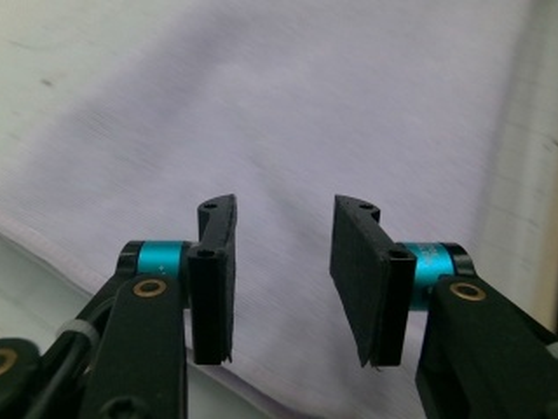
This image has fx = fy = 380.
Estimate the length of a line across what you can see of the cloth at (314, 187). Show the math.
Physical span ≈ 21.7 cm
Opposite edges: (42, 122), (476, 226)
Span in pixels = √((476 − 42)² + (226 − 122)²) = 446 px
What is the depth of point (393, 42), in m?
0.237
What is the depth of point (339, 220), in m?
0.105
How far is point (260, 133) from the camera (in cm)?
19.4
